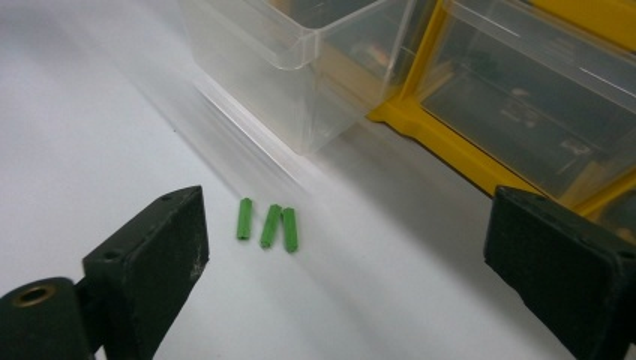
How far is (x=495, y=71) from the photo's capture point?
17.2 centimetres

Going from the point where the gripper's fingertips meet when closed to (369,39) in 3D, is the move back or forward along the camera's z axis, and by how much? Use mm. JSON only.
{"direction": "forward", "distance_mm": 34}

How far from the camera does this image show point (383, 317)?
16.2 cm

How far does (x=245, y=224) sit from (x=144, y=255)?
0.118 m

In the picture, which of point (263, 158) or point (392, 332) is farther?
point (263, 158)

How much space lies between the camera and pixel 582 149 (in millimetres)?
160

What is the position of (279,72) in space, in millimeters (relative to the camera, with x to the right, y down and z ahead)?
(-17, -48, 145)

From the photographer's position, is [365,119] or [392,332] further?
[365,119]

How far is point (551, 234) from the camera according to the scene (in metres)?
0.073

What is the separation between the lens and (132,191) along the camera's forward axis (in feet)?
0.624

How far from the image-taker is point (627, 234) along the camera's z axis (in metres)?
0.167

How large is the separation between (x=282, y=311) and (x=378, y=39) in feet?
0.453

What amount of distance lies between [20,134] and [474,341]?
292 mm

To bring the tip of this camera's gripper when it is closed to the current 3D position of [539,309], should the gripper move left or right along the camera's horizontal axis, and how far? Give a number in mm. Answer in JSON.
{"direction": "right", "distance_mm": 44}

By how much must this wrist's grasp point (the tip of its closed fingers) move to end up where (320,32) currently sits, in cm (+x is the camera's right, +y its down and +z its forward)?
(-0.8, -6.0, 0.5)

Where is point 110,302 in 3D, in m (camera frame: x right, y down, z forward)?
(-0.039, 0.023, 0.060)

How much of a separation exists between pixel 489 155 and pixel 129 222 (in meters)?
0.197

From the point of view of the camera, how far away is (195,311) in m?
0.156

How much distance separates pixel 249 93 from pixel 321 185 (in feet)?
0.228

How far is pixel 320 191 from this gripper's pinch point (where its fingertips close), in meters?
0.090

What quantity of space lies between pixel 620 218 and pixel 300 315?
0.169 meters

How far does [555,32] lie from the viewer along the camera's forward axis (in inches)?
5.29

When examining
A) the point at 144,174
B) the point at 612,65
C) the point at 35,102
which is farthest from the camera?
the point at 35,102

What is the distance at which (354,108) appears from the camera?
187 millimetres

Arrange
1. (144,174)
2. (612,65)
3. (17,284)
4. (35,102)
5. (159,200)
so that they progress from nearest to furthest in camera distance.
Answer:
(159,200)
(612,65)
(17,284)
(144,174)
(35,102)

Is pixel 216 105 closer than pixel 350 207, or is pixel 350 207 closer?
pixel 350 207

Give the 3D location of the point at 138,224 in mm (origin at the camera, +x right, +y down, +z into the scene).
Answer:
(-40, 10, 72)
